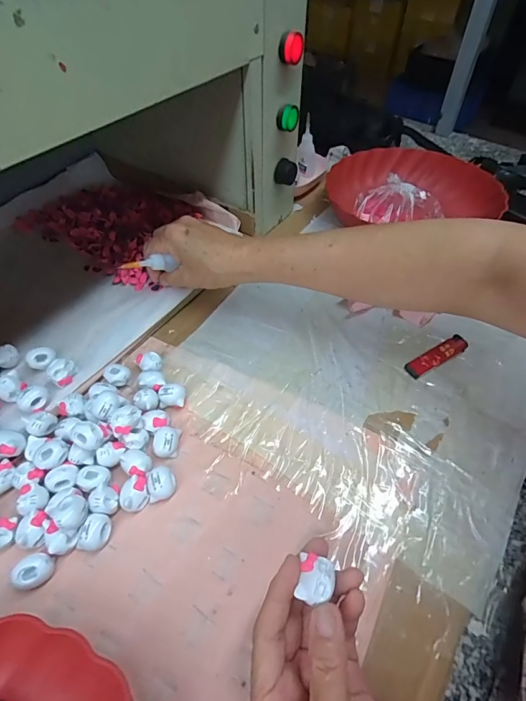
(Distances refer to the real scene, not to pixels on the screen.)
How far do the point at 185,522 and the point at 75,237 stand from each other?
39.7 centimetres

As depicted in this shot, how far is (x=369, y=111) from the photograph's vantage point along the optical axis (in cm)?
74.0

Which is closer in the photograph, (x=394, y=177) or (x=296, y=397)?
(x=296, y=397)

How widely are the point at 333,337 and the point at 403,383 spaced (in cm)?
8.9

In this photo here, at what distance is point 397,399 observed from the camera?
381mm

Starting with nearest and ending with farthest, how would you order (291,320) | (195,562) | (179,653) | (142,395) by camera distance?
(179,653) < (195,562) < (142,395) < (291,320)

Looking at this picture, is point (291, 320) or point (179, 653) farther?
point (291, 320)

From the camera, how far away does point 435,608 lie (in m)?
0.272

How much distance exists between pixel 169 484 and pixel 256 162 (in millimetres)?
369

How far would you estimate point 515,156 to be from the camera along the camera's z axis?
0.762 m

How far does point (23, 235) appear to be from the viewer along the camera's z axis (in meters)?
0.534

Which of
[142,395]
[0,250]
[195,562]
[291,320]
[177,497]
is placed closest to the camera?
[195,562]

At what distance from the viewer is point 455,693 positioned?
0.809 ft

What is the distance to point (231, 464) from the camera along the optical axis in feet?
1.114

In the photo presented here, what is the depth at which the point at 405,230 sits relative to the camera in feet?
1.085

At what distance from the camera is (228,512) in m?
0.314

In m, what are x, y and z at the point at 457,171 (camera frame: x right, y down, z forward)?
(0.306, -0.280, 0.601)

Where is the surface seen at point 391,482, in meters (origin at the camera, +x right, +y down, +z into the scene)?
(0.110, 0.112, 0.327)

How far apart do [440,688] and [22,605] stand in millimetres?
287

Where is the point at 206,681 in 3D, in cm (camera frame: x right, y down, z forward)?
(-3.6, 21.1, 24.8)

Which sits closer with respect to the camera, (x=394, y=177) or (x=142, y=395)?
(x=142, y=395)

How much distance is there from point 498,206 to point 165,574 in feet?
2.108

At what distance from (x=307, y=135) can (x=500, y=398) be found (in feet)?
1.614
